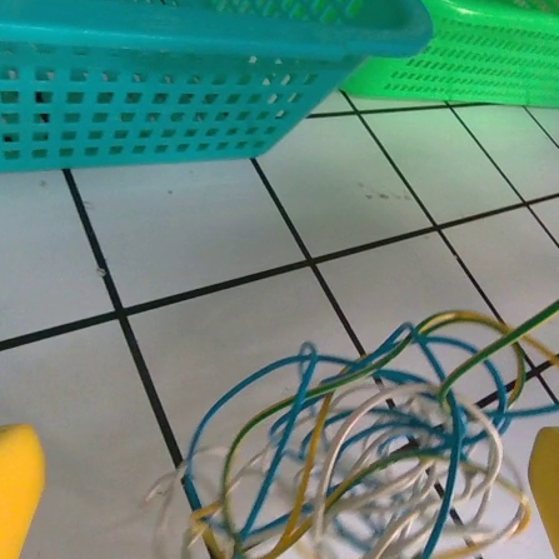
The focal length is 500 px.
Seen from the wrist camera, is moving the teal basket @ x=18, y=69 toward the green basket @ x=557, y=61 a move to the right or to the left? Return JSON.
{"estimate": "right"}
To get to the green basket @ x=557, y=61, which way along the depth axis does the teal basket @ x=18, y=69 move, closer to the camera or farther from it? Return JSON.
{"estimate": "farther"}
